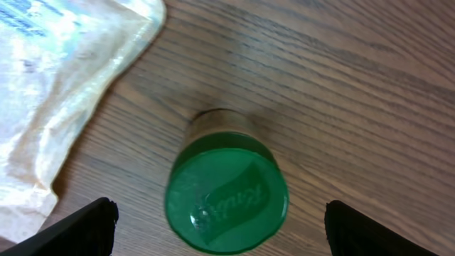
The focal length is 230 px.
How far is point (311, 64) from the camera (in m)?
0.184
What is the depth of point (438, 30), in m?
0.182
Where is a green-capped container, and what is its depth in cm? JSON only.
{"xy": [228, 195], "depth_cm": 11.8}
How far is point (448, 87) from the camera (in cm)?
19.6
